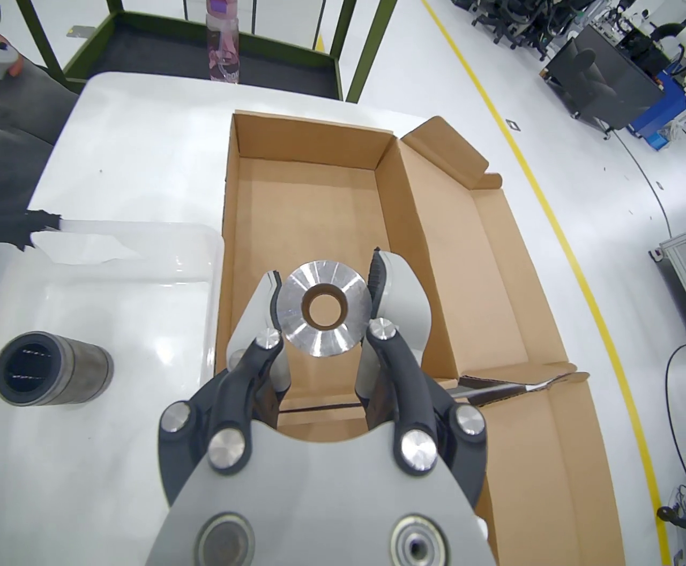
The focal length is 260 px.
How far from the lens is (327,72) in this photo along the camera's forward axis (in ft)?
2.588

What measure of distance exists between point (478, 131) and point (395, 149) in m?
1.872

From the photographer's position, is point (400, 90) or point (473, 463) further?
point (400, 90)

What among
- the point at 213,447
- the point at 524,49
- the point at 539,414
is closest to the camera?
the point at 213,447

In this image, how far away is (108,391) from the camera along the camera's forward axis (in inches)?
8.83

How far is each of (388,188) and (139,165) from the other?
1.083ft

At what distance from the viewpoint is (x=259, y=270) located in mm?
299

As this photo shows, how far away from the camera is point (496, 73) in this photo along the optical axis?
2.338 m

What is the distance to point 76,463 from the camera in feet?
0.648

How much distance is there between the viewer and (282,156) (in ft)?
1.182

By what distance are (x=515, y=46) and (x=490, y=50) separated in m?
0.784

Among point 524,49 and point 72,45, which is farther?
point 524,49

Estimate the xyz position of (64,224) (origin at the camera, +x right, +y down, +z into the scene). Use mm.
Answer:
(-200, -36, 177)

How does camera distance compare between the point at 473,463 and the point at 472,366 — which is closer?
the point at 473,463

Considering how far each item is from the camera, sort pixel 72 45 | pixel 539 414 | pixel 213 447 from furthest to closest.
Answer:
pixel 72 45
pixel 539 414
pixel 213 447

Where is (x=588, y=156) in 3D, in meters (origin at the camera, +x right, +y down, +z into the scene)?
(2.425, -1.119, 2.243)

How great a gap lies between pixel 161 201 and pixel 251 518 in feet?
1.158

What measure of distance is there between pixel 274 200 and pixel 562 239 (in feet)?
6.374

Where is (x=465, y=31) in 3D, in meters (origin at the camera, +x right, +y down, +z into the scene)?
(1.454, -2.675, 2.614)

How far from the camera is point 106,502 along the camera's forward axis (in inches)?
7.60

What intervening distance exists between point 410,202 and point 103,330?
35.8cm

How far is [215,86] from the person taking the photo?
39.9 centimetres

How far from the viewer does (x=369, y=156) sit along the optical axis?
0.375 meters
